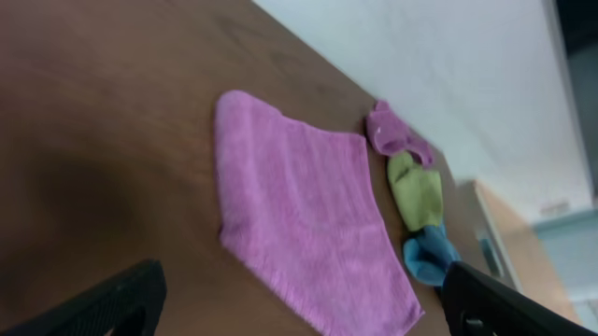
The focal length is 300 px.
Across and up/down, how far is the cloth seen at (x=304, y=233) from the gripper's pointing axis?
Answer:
right: 0.1 inches, down: 5.6 inches
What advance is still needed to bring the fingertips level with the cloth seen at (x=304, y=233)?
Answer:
roughly 8.0 inches
